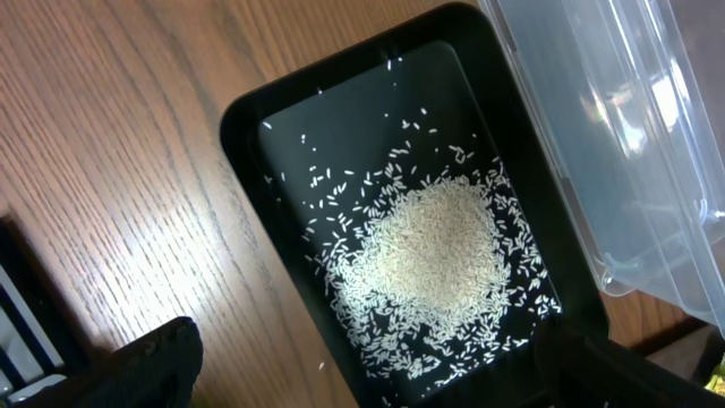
From where the picture was taken, the point at (581, 18) is about 280mm away.
The real-world distance between the point at (411, 166) and the point at (40, 177) is approximately 251mm.
As far as I can tell, the point at (411, 166) is 269mm from the camera.
The depth of the point at (462, 357) is 288mm.
The distance from the camera to the point at (616, 328) comes out to 308mm.
